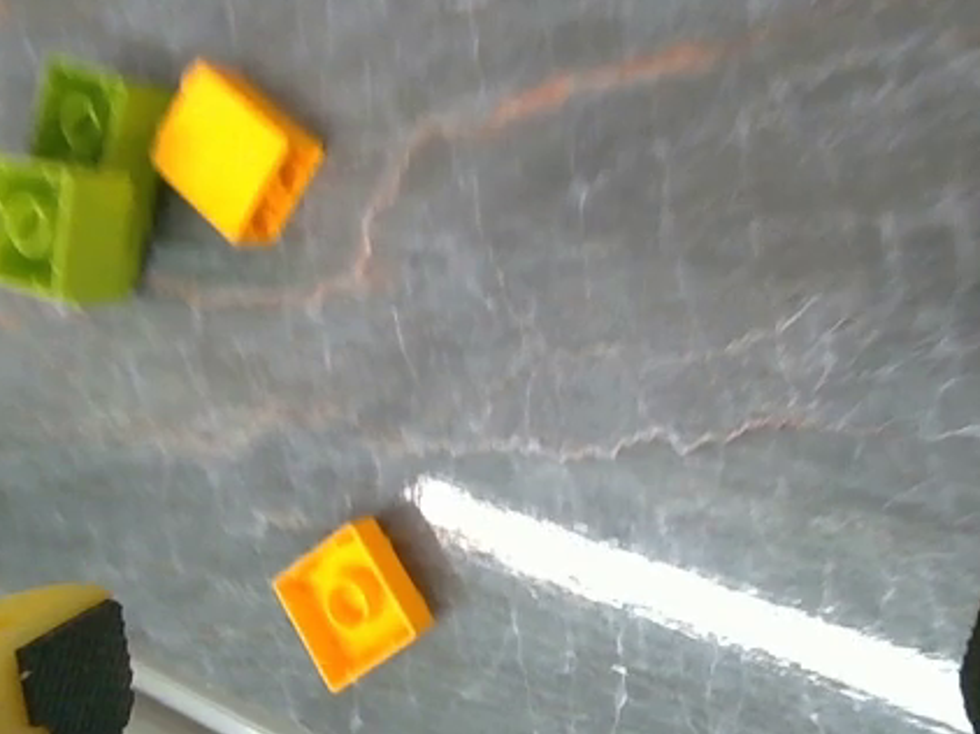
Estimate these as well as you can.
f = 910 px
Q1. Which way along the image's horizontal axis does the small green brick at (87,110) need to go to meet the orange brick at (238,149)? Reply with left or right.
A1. Right.

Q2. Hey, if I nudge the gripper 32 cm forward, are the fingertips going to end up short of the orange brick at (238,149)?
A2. No.

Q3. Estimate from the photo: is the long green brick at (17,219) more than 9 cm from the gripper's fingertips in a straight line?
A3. Yes.

